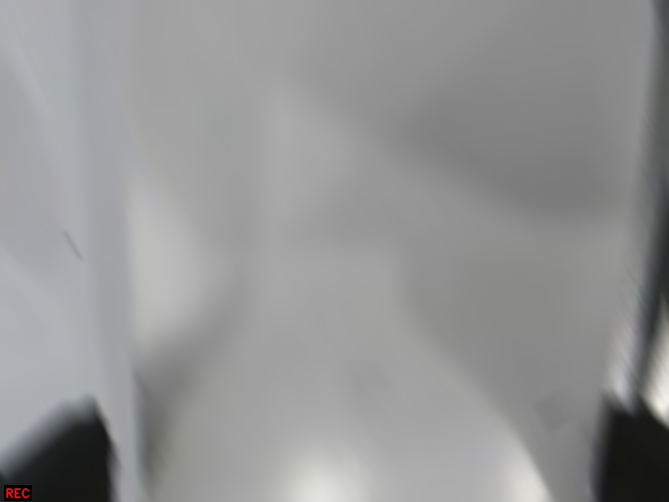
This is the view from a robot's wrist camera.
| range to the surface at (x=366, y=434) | 11.1cm |
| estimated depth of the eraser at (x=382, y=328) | 10.6cm |
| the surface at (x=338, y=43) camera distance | 9.6cm |
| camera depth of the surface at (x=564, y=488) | 11.0cm |
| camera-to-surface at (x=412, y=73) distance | 9.6cm |
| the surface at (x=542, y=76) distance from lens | 9.5cm |
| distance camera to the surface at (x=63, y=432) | 10.9cm |
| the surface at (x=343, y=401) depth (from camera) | 11.0cm |
